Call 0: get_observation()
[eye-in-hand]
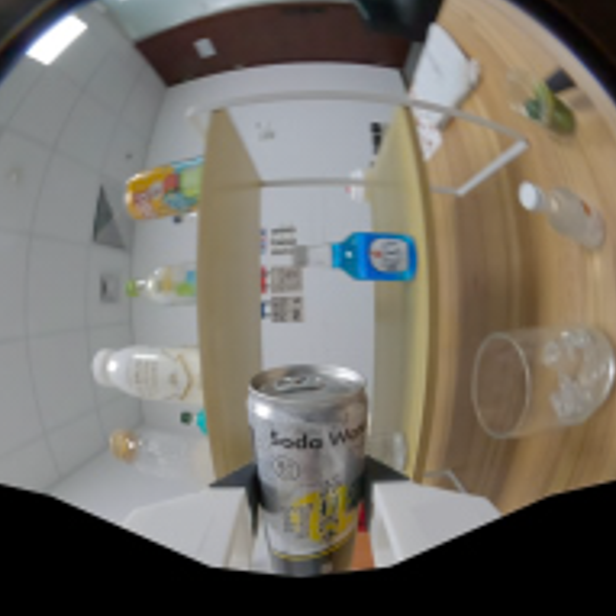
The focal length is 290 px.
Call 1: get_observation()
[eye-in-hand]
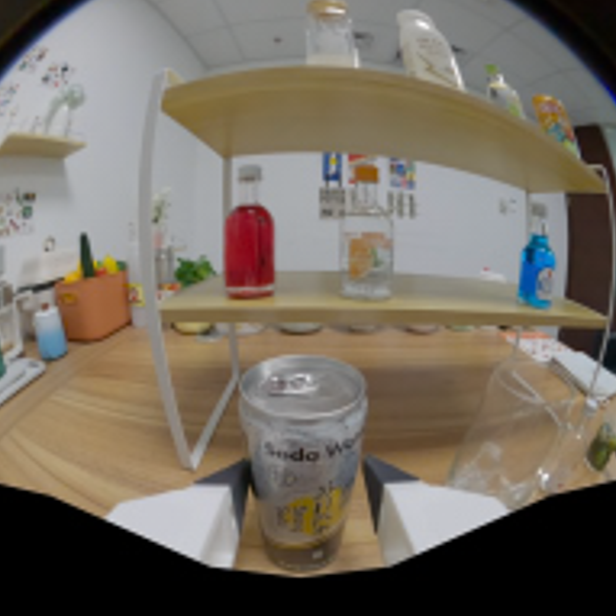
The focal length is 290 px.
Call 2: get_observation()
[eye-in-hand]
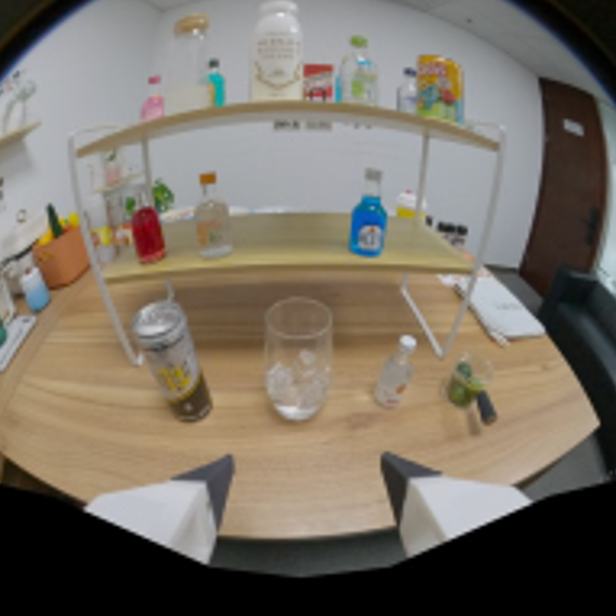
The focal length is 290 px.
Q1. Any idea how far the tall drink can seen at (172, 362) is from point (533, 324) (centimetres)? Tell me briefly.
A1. Just about 66.0 cm.

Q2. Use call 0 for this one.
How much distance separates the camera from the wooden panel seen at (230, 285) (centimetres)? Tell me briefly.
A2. Approximately 25.0 cm.

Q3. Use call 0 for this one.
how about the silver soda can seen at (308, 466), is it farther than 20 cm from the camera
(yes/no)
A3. No

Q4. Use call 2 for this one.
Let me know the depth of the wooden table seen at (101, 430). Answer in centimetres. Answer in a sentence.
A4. That's 27.0 cm.

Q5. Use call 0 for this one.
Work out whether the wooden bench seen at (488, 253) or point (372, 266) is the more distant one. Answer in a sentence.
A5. The more distant is the wooden bench seen at (488, 253).

